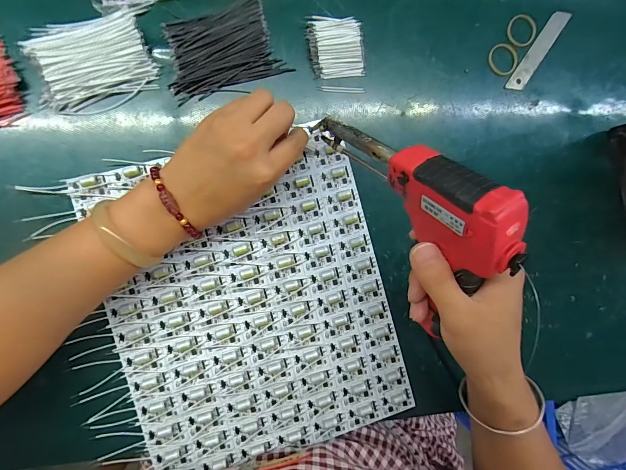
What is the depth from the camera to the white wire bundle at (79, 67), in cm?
28.5
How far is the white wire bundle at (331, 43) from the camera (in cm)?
31.1
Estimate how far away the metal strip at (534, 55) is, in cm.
34.4
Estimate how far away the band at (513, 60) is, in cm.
33.9
